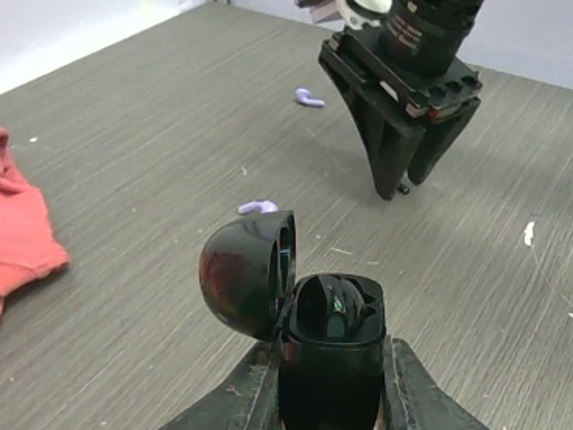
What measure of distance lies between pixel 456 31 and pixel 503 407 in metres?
0.24

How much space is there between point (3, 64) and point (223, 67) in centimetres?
23.7

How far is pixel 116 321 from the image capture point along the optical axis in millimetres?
405

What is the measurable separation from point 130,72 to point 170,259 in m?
0.34

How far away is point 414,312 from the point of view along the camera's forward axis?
403mm

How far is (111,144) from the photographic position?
590mm

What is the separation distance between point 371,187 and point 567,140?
21.4 cm

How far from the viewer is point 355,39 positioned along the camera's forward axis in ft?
1.46

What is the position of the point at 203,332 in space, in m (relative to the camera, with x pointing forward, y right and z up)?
(0.394, -0.053, -0.076)

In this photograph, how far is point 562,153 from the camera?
0.56 m

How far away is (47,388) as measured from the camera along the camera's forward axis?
0.36 m

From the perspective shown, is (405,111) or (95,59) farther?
(95,59)

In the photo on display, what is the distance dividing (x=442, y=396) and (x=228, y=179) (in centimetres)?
44.7

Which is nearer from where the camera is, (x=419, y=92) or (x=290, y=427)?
(x=290, y=427)

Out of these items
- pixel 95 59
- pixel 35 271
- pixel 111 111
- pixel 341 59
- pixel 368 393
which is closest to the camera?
pixel 368 393

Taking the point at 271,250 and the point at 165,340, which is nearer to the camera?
the point at 271,250

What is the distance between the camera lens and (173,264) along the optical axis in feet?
1.48

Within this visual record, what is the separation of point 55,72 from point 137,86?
0.345ft

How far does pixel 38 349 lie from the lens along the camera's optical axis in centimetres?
38.8

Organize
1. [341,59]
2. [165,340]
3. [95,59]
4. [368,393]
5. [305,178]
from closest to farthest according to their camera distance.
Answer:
[368,393] → [165,340] → [341,59] → [305,178] → [95,59]

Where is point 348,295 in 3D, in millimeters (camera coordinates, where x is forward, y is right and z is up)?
(117, 12, -16)

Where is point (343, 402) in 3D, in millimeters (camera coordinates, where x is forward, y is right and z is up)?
(111, 11, -35)

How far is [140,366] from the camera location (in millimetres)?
374
